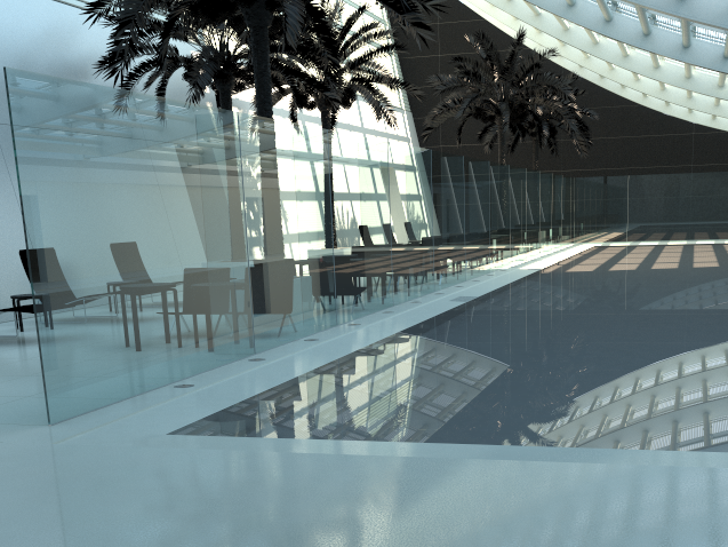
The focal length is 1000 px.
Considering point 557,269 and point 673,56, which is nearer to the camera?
point 673,56

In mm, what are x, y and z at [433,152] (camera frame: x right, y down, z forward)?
(1339, -2232, 19751)

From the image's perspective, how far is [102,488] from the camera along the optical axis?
5.93 m

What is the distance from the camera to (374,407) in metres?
8.35

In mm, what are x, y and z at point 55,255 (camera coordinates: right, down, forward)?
(-2423, -117, 8138)

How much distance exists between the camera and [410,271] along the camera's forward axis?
712 inches

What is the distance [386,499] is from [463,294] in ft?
45.9

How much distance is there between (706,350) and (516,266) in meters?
16.8

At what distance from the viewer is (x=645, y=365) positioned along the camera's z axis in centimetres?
1004

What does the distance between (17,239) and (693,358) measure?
11.9 meters

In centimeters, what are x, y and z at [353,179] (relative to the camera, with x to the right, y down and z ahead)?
(-14, -134, 1518)

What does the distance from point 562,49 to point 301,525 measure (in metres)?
34.0

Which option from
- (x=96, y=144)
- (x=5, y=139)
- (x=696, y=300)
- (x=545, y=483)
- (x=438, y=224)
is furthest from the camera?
(x=438, y=224)

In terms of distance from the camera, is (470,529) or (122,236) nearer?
(470,529)

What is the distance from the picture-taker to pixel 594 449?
657 cm

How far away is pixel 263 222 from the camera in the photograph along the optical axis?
39.4 ft

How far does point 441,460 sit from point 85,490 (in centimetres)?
220

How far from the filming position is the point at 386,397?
8814 millimetres

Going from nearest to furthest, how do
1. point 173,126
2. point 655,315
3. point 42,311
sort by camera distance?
point 42,311, point 173,126, point 655,315

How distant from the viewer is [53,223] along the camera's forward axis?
26.7ft

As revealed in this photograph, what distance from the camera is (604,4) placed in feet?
74.5

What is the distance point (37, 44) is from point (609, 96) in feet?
92.8
